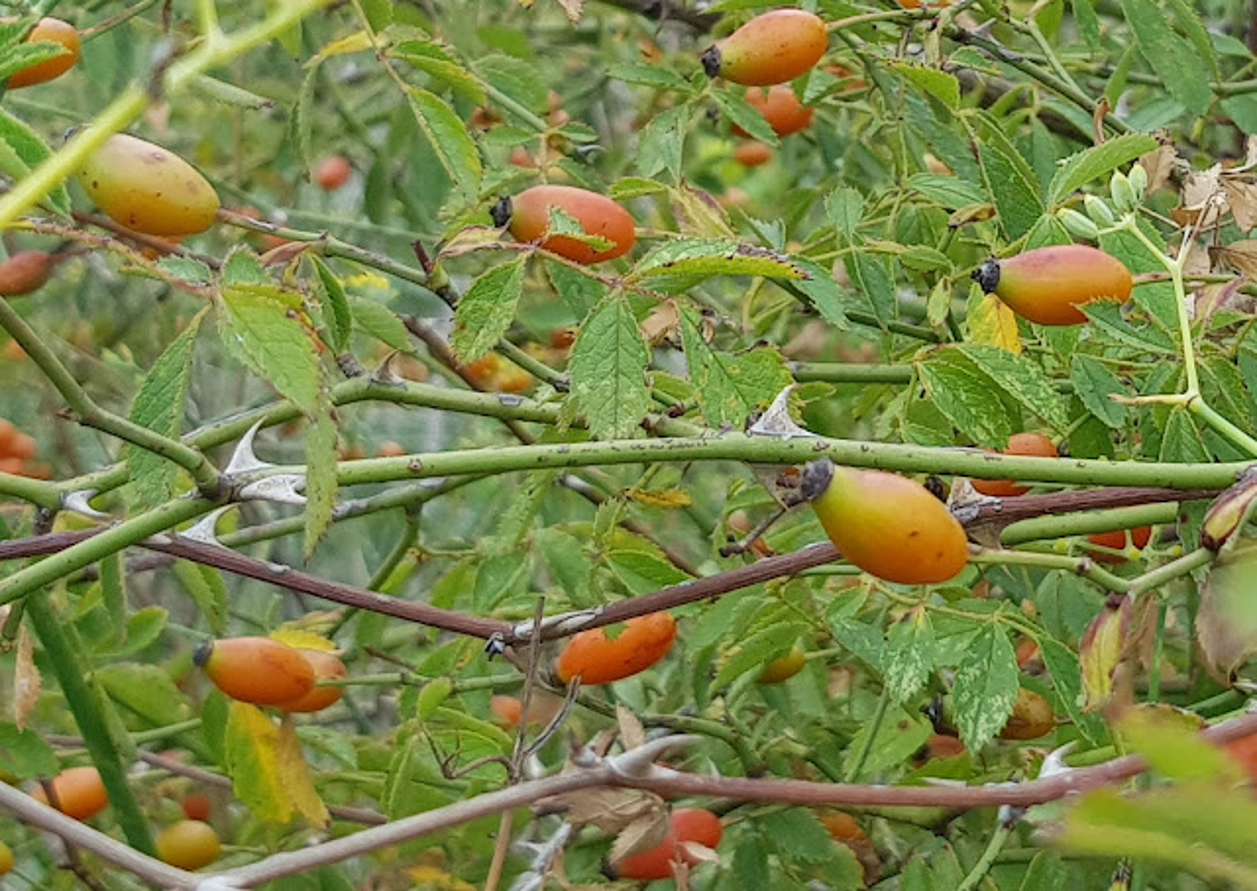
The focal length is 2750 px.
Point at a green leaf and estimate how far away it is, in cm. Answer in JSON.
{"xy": [162, 419], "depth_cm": 36.2}
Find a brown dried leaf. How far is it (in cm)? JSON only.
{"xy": [609, 807], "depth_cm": 33.6}
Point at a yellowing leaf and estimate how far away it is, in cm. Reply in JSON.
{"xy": [299, 776], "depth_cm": 44.0}
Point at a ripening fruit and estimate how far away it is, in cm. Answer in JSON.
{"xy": [886, 524], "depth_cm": 32.3}
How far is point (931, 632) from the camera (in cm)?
39.4
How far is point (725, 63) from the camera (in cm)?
44.8
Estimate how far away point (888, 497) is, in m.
0.324
